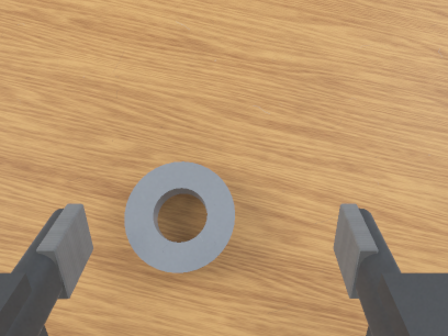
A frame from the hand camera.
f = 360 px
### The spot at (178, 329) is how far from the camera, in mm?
223 mm

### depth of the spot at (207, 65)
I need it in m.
0.267 m

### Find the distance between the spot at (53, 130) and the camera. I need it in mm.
251 mm

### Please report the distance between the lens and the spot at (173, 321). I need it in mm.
224 mm

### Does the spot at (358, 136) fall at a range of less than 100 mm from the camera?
No

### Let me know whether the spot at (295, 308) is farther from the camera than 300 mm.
No

